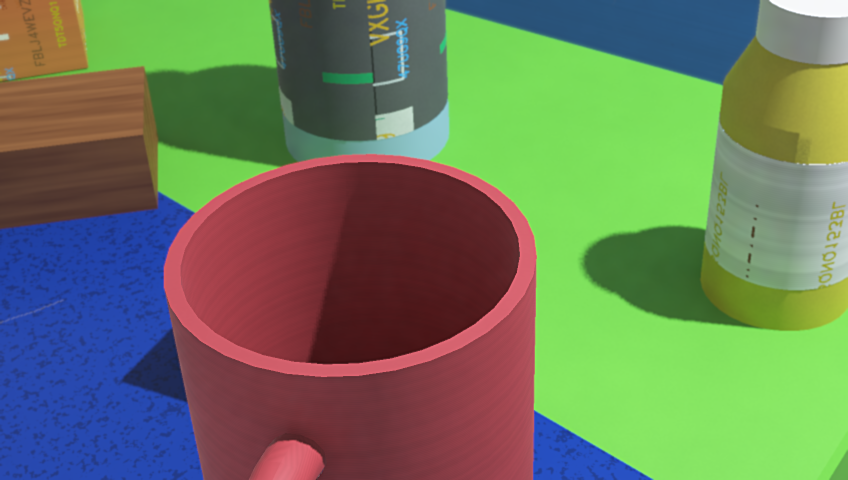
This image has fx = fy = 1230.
Pixel column 58, row 338 — depth? (Unit: m)
0.361
For the log: distance between pixel column 58, row 338 and pixel column 433, row 98? (Unit: m)
0.148
Which is closer: pixel column 433, row 98, pixel column 204, row 54?
pixel column 433, row 98
I want to know how far pixel column 424, row 383 is from the camera. (Unit: m)
0.202
Pixel column 204, row 54 is how far from pixel column 424, row 383? (Unit: m)
0.334
Need depth of pixel column 650, row 439 from the camera. (Unit: m)
0.319
What's the camera's distance to pixel column 847, row 121? (Unit: m)
0.313
